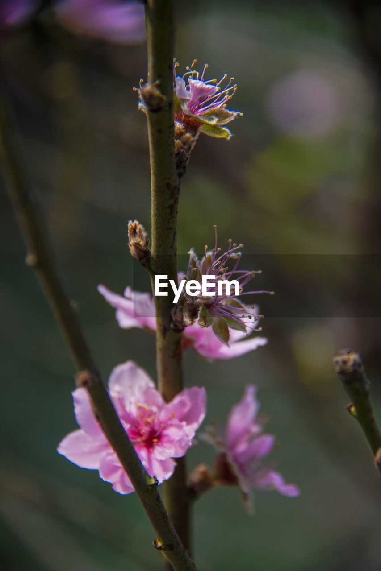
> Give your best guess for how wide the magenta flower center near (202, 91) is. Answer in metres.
0.010 m.
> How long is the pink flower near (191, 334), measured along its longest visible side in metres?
0.033 m.
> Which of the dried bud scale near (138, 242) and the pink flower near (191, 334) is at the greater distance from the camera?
The pink flower.
